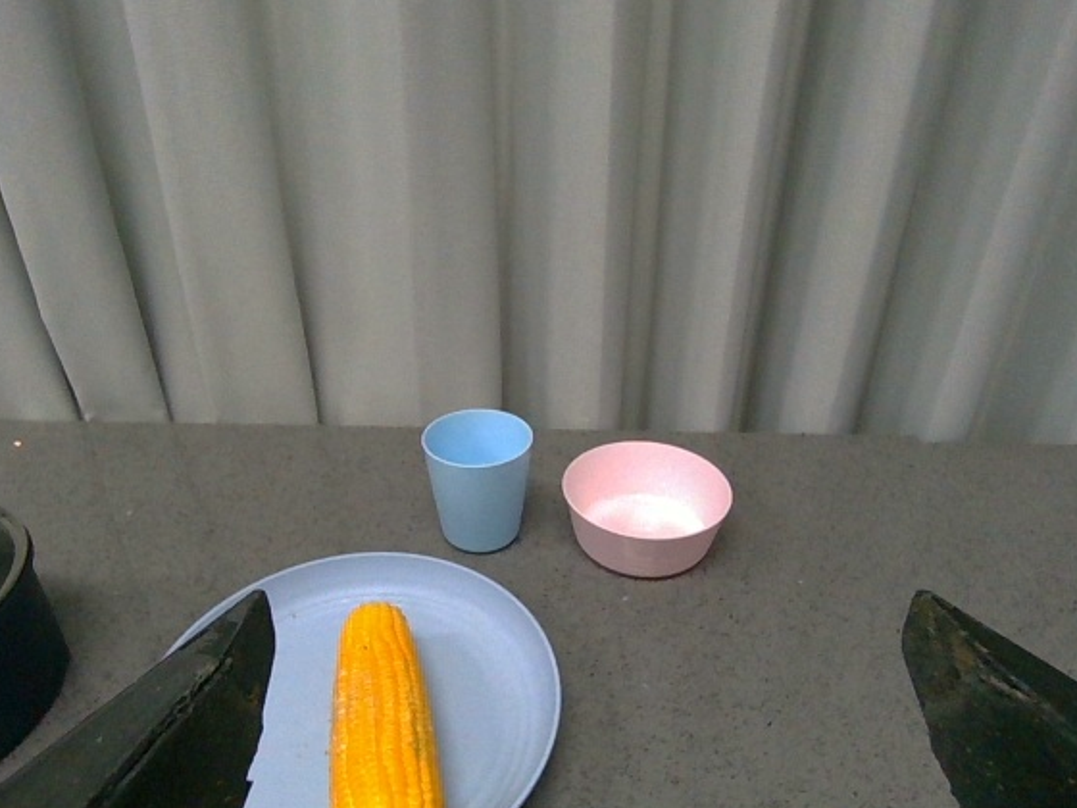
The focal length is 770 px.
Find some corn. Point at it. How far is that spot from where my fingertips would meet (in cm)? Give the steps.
Where the fingertips would meet: at (570, 610), depth ≈ 10.0 cm
Corn: at (387, 803), depth ≈ 33.0 cm
Forward = object depth - fingertip depth = 33.0 - 10.0 = 23.0 cm
Right of the fingertips ≈ -6.1 cm
Down from the fingertips ≈ 13.6 cm
Distance = sqrt(forward^2 + right^2 + down^2) = sqrt(23.0^2 + (-6.1)^2 + 13.6^2) = 27.4 cm
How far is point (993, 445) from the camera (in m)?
0.68
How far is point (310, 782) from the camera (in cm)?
39.0
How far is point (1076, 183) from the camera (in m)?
0.60
